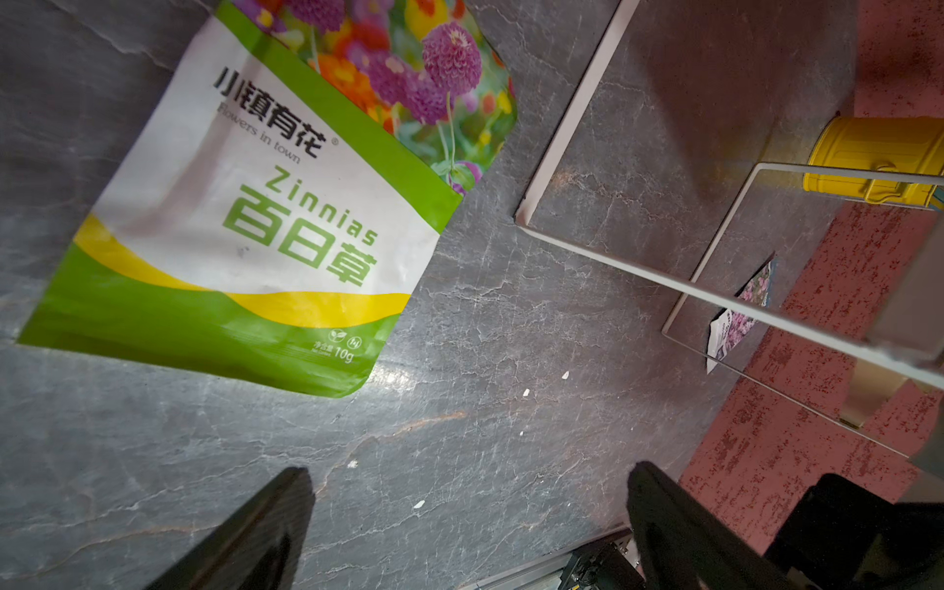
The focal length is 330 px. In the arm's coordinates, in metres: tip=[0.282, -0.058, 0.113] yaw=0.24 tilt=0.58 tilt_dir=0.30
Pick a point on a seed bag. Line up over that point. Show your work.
Seed bag: pixel (332, 119)
Going straight down, the gripper lands at: (364, 327)
Gap right in the picture: about -0.002 m
Gap up in the picture: about 0.089 m
Picture right, in the arm's axes = (cos(yaw), sin(yaw)) = (cos(0.24), sin(0.24)) = (0.971, 0.238)
Picture up, in the arm's axes = (-sin(yaw), cos(yaw)) = (-0.238, 0.971)
Move = gap right * picture right + gap up * picture up = -0.002 * (0.971, 0.238) + 0.089 * (-0.238, 0.971) = (-0.023, 0.086) m
Goal = tip + move = (0.282, -0.058) + (-0.023, 0.086) = (0.259, 0.028) m
Length of the move = sqrt((-0.023)^2 + 0.086^2) = 0.089 m
Lined up already (within 0.02 m)? 0.089 >= 0.02, so no
